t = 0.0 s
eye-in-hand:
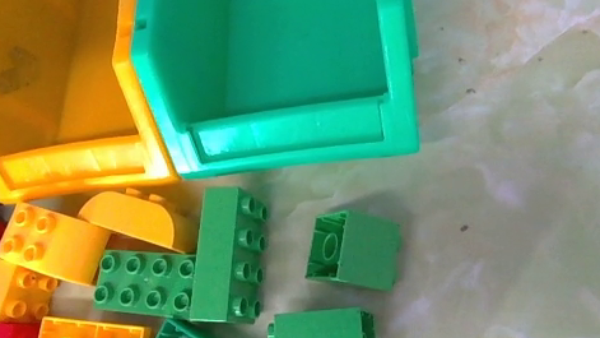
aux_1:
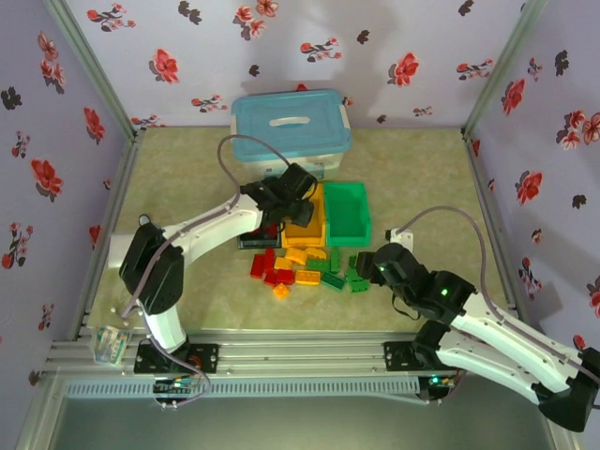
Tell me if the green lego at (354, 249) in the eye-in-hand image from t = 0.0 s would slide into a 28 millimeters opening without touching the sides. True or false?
False
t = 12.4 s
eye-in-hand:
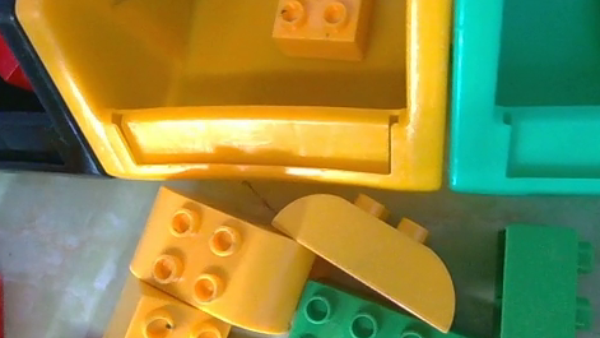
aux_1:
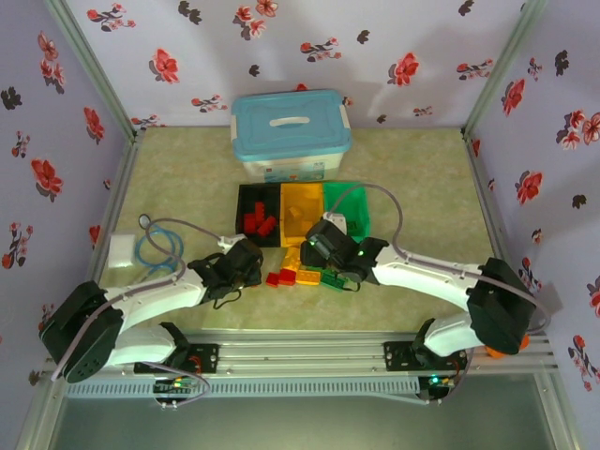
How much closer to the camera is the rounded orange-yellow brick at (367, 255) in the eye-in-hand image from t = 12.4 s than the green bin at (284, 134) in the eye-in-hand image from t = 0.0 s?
83 millimeters
